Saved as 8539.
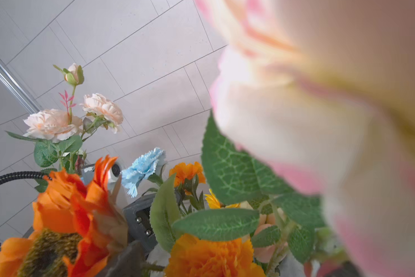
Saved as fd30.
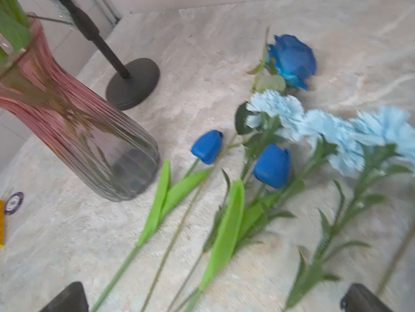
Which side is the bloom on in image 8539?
left

